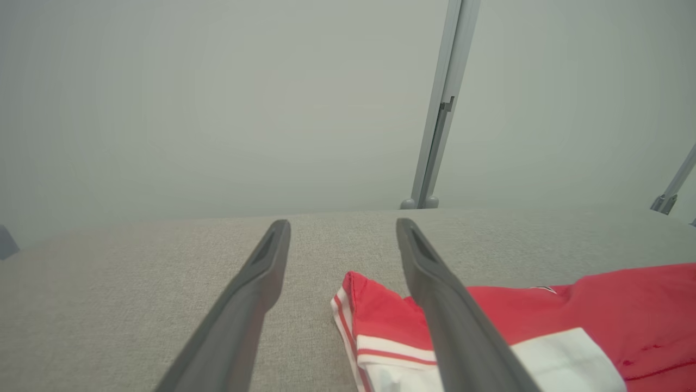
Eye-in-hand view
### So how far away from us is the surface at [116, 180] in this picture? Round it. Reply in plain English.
From where the picture was taken, the surface at [116, 180] is about 55cm away.

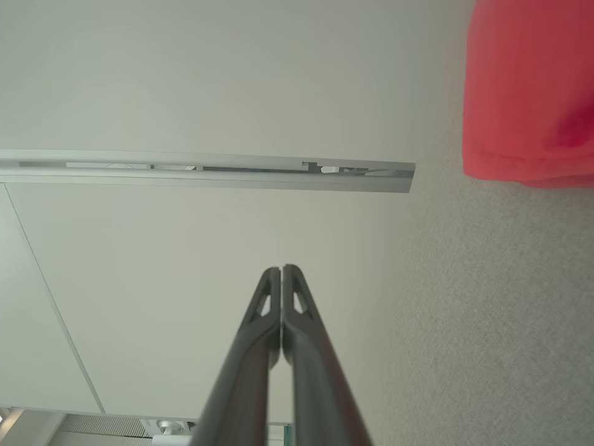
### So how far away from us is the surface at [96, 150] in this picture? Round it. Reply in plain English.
From where the picture was taken, the surface at [96, 150] is about 72cm away.

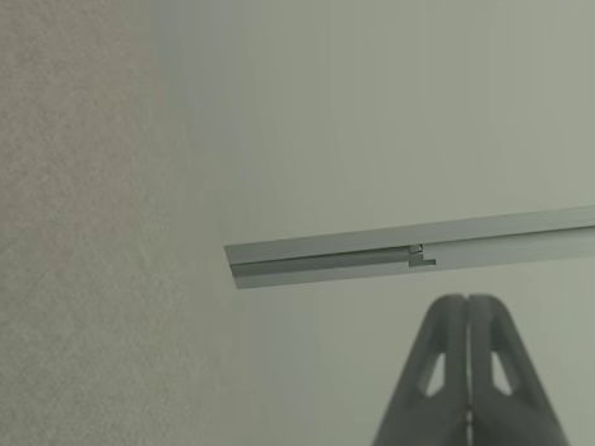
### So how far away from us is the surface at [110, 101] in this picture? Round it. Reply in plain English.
From where the picture was taken, the surface at [110, 101] is about 33cm away.

